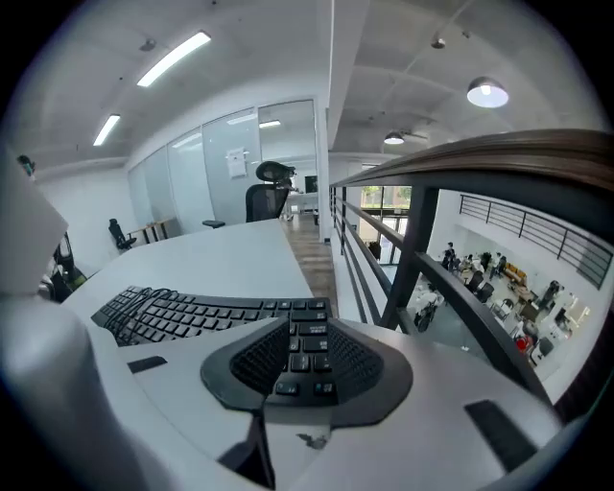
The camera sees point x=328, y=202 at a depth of 209 centimetres.
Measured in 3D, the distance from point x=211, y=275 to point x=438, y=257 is 616 centimetres.
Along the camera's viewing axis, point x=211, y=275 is 29 centimetres out.
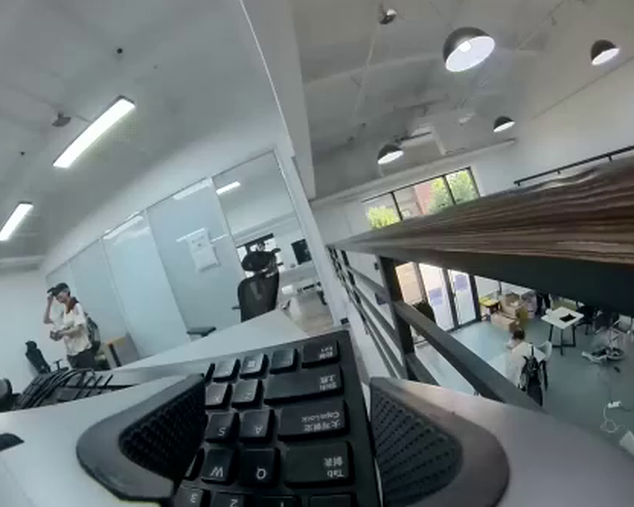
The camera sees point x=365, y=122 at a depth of 409 centimetres.
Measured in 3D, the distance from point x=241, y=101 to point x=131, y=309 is 305 centimetres.
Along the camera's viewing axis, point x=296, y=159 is 258 centimetres out.
